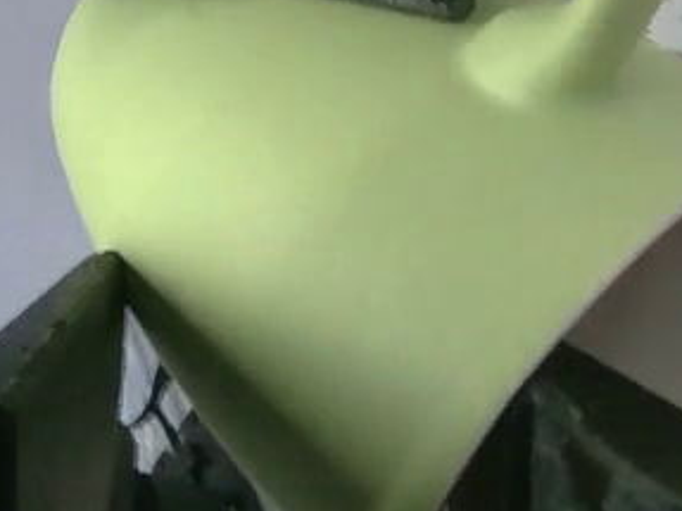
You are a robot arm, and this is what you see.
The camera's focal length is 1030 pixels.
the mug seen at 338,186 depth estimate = 11.4 centimeters
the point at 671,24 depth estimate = 47.2 centimeters
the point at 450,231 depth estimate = 10.7 centimeters
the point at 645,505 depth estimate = 6.3 centimeters
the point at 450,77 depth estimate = 11.4 centimeters
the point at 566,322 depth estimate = 10.1 centimeters
